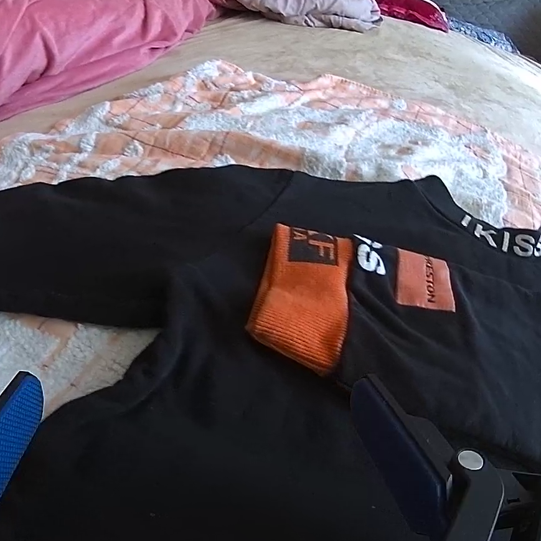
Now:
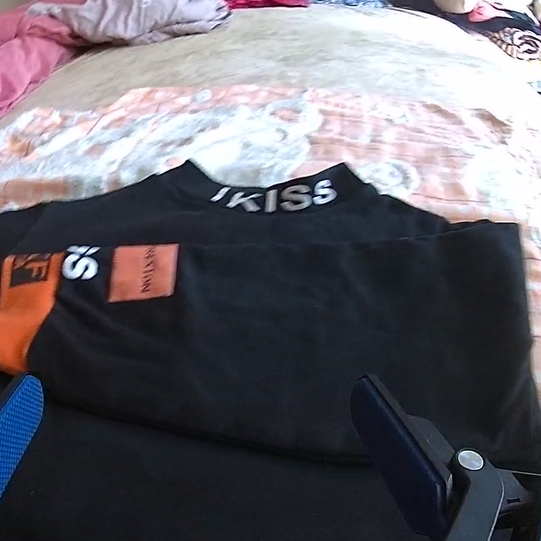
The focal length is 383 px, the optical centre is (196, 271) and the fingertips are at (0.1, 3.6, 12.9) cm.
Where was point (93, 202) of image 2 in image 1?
[344, 187]
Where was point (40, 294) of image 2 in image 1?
[333, 279]
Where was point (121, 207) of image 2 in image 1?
[381, 204]
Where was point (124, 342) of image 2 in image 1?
[427, 349]
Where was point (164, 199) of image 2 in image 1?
[420, 209]
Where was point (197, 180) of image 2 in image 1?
[445, 200]
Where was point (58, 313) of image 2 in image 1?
[356, 305]
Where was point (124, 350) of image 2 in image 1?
[427, 358]
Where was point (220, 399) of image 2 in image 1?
[504, 416]
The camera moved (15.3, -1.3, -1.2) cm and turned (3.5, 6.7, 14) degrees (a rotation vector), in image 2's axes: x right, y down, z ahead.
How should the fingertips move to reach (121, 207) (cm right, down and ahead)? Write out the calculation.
Same point in image 1: (381, 204)
Lens distortion: too large to triangulate
Depth ≈ 29.2 cm
Right of the camera = (x − centre x) × depth ÷ focal length = (121 − 196) × 29.2 ÷ 383 = -5.7 cm
Down from the camera = (y − centre y) × depth ÷ focal length = (207 − 271) × 29.2 ÷ 383 = -4.9 cm
Offset = (right, down, depth) − fingertips = (-5.7, -4.9, 29.2) − (0.1, 3.6, 12.9) = (-5.8, -8.5, 16.3) cm
Would closing now pinch that exact spot? no
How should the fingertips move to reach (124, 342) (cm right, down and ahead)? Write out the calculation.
Same point in image 1: (427, 349)
Lens distortion: too large to triangulate
Depth ≈ 20.2 cm
Right of the camera = (x − centre x) × depth ÷ focal length = (124 − 196) × 20.2 ÷ 383 = -3.8 cm
Down from the camera = (y − centre y) × depth ÷ focal length = (342 − 271) × 20.2 ÷ 383 = 3.7 cm
Offset = (right, down, depth) − fingertips = (-3.8, 3.7, 20.2) − (0.1, 3.6, 12.9) = (-3.9, 0.1, 7.3) cm
Would closing now pinch that exact spot? no
